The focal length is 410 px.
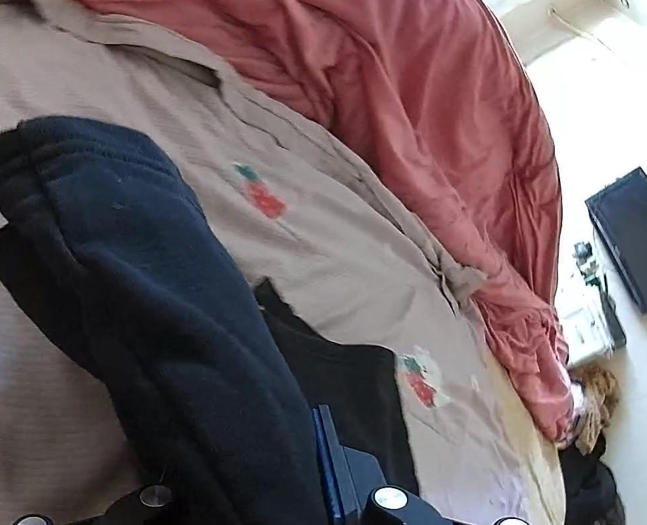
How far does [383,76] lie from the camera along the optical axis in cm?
57.0

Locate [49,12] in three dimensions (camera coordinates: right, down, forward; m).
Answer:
(-0.248, -0.259, 0.280)

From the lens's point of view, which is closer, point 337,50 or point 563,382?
point 337,50

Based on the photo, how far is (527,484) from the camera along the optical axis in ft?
2.262

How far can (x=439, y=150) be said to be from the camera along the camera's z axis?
0.773 meters

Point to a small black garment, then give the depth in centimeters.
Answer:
(149, 296), 8.0 centimeters

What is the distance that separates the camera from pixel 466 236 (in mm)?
775

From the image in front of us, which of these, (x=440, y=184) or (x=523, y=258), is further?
(x=523, y=258)

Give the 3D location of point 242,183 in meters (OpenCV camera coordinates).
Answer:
(-0.075, -0.077, 0.386)

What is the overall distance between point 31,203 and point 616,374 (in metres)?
2.373

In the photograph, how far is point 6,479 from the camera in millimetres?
120

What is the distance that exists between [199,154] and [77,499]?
0.300 m

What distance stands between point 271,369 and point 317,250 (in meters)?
0.355

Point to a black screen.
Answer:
(643,236)

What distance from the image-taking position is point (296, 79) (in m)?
0.572

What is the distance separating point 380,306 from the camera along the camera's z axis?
0.502 metres

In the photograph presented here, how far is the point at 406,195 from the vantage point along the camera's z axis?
67.9cm

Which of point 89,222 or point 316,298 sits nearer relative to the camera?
point 89,222

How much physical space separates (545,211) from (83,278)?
1102 mm
